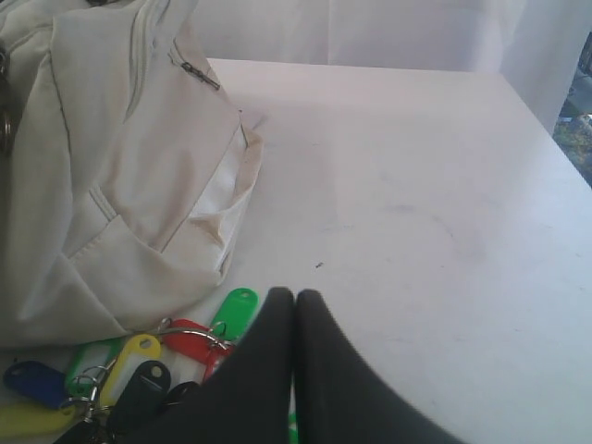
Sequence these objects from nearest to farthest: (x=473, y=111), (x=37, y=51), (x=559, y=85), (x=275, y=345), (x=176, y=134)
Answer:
(x=275, y=345) → (x=37, y=51) → (x=176, y=134) → (x=473, y=111) → (x=559, y=85)

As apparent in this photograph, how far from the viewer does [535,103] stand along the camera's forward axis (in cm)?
76.1

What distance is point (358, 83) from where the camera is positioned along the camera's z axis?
0.646 m

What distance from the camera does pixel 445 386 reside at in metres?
0.279

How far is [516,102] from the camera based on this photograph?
1.991 feet

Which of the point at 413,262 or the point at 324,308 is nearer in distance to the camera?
the point at 324,308

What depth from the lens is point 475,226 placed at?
1.313 feet

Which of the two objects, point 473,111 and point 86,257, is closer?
point 86,257

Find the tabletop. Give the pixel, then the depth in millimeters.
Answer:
[416, 185], 447 millimeters

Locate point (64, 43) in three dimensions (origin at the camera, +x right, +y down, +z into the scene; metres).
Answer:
(-0.119, -0.082, 0.237)

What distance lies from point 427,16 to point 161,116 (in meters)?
0.520

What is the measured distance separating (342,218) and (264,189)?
84mm

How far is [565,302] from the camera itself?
333 mm

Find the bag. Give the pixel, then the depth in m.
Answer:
(121, 185), 0.296 m

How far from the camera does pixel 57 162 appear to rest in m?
0.241

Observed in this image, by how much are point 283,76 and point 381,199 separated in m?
0.310

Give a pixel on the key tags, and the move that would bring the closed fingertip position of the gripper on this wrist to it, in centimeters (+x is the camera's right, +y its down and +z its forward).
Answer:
(140, 355), offset (-9.3, 6.1, 15.7)

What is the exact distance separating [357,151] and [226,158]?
0.157 meters

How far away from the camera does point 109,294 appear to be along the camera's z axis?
28.5cm

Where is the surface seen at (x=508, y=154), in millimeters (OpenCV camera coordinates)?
(231, -52, 498)
